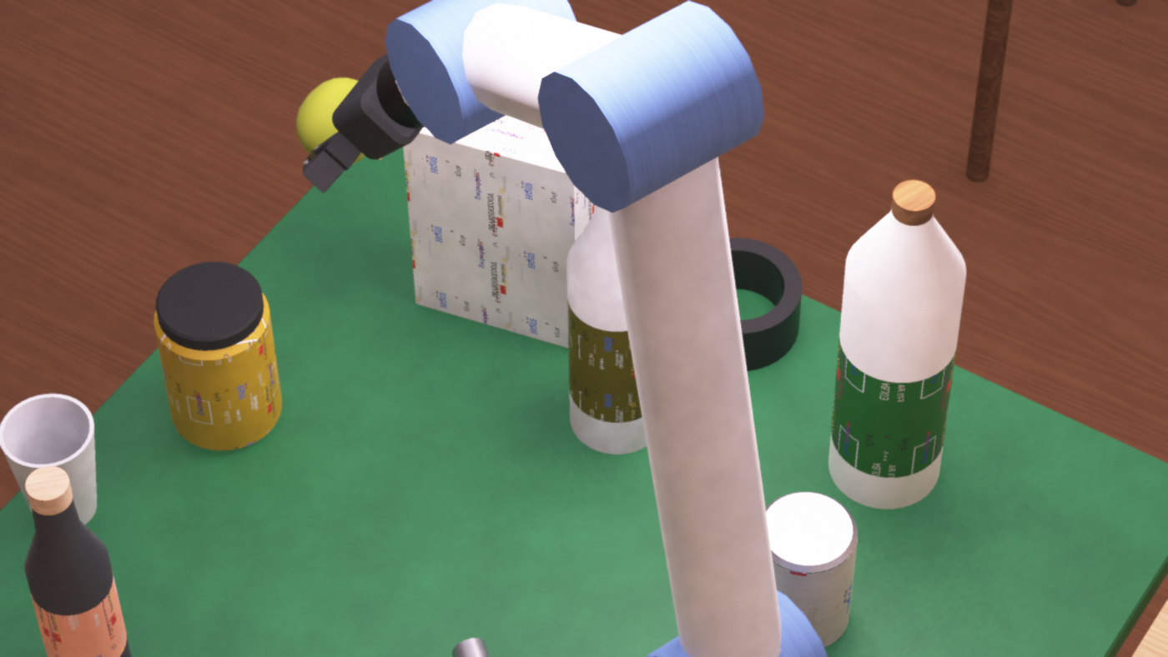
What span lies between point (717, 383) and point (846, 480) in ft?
1.59

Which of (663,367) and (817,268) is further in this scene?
(817,268)

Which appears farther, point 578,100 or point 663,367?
point 663,367

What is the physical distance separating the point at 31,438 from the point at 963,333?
1.43 m

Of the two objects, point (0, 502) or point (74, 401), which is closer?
point (74, 401)

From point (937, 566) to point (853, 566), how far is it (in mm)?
124

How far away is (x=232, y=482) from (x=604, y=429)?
0.975ft

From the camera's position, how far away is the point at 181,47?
3703 millimetres

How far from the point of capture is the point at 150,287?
3437mm

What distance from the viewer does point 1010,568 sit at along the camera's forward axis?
223.5 cm

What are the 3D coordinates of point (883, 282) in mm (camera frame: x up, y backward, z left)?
(33, -2093, -216)

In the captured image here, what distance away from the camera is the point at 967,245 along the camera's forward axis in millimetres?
3468

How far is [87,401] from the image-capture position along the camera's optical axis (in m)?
3.32

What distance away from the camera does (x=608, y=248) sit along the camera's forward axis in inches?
84.75

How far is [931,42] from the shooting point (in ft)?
12.13

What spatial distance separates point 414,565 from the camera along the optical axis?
2.24m

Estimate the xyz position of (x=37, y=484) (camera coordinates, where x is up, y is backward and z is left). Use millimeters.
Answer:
(-108, -2005, 377)

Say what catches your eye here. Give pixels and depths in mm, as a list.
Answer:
- box (494, 228): 2306 mm
- bottle (896, 354): 2132 mm
